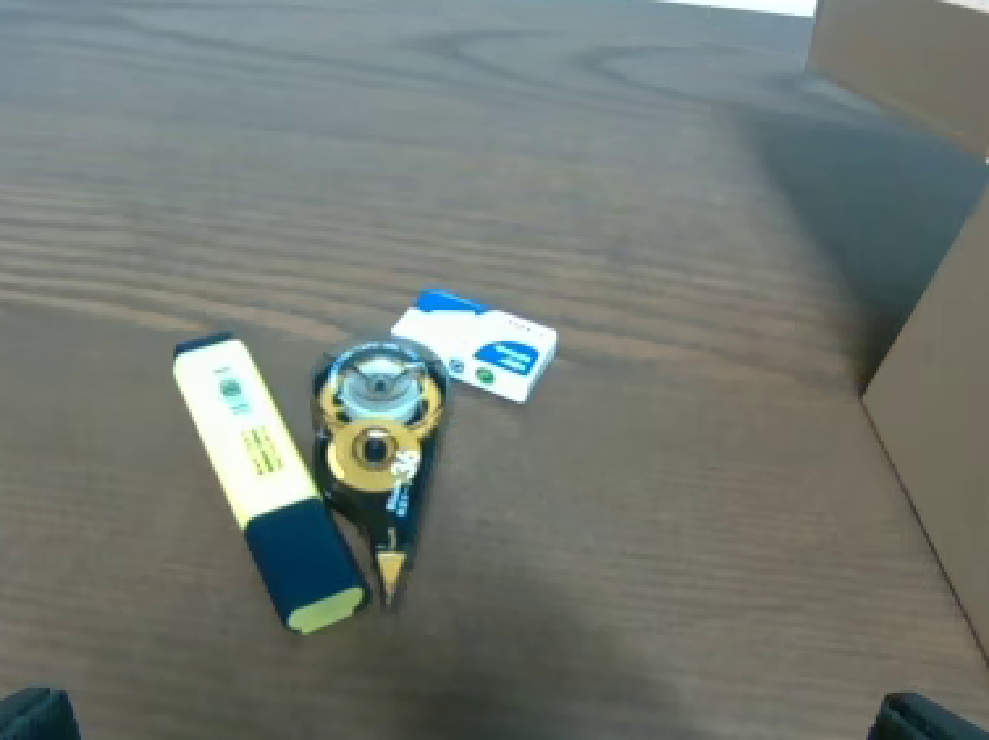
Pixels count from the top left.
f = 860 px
true width of the yellow highlighter (cm) = 2
sensor-to-yellow highlighter distance (cm) = 24
